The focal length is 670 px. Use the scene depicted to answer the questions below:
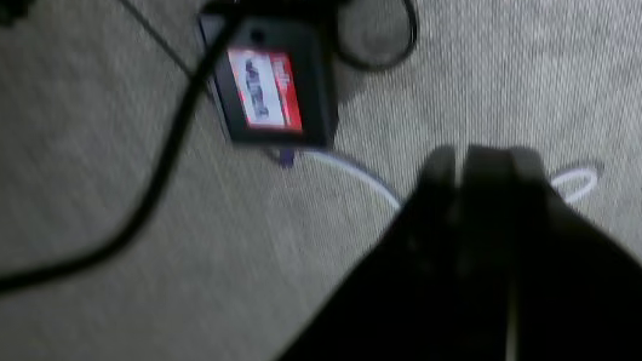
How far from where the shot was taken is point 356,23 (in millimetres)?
570

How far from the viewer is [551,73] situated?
0.560 meters

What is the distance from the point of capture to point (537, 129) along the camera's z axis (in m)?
0.593

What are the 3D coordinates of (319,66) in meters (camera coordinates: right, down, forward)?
(0.003, -0.088, 0.549)

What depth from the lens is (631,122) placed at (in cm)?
57.1

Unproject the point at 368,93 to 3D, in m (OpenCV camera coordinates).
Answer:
(0.046, -0.075, 0.606)

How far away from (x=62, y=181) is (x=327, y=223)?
0.834 ft

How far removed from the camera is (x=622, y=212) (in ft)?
2.072

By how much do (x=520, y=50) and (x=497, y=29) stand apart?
0.027 metres

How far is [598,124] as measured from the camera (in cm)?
57.9

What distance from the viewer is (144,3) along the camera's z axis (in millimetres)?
599

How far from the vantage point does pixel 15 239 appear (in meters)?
0.792

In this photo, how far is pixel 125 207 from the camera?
74.3 centimetres

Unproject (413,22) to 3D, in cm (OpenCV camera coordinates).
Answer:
(7.8, -12.9, 55.9)

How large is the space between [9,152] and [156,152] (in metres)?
0.136

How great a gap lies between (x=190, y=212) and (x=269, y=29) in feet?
0.857
